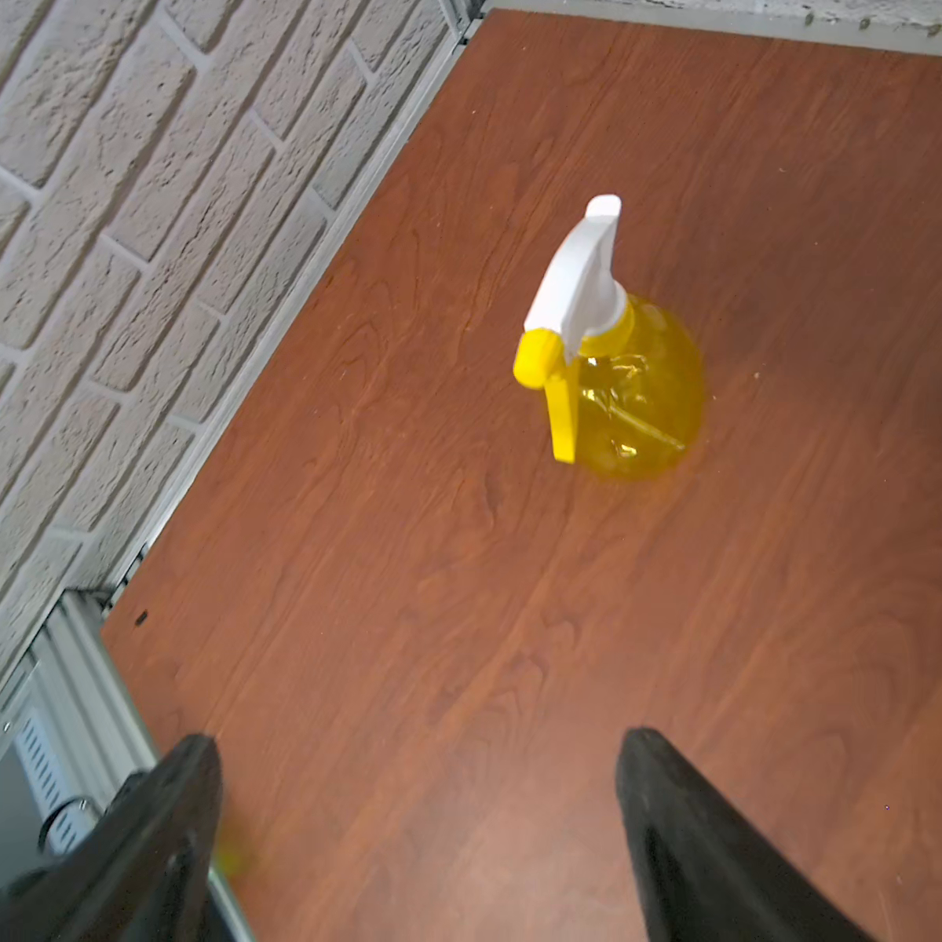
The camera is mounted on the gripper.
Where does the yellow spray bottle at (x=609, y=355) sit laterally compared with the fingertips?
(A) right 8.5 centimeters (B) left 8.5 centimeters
A
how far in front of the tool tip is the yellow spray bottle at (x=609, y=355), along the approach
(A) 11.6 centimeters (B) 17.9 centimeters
B
